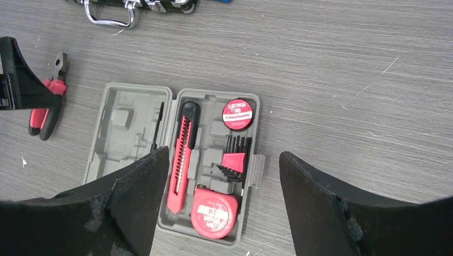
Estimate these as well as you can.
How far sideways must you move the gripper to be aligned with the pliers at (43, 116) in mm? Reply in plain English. Approximately 321 millimeters to the left.
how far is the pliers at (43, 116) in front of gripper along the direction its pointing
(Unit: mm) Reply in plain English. 189 millimeters ahead.
